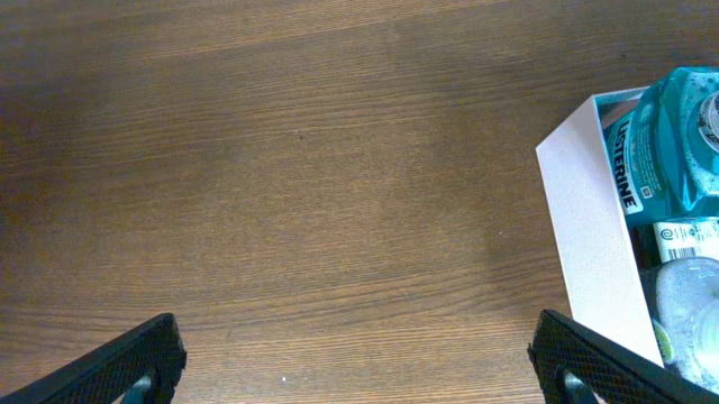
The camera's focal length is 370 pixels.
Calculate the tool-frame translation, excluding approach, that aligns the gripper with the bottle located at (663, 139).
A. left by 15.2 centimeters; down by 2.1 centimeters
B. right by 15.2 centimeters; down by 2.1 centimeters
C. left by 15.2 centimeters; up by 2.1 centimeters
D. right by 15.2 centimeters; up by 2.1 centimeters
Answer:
D
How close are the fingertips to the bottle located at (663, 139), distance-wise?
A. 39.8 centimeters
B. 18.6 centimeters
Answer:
B
